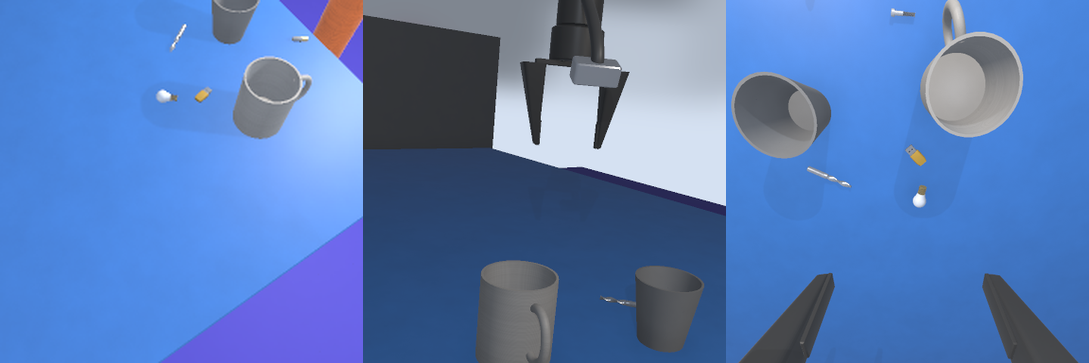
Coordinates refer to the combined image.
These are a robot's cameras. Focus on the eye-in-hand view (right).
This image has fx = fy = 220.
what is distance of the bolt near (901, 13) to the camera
That's 25.3 centimeters.
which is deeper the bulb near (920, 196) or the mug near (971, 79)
The bulb sits farther back.
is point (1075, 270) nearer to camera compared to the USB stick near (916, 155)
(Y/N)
N
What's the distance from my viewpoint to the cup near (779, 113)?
Depth: 28.2 centimeters.
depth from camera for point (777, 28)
About 26.5 centimeters.
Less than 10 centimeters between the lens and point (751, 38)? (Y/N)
N
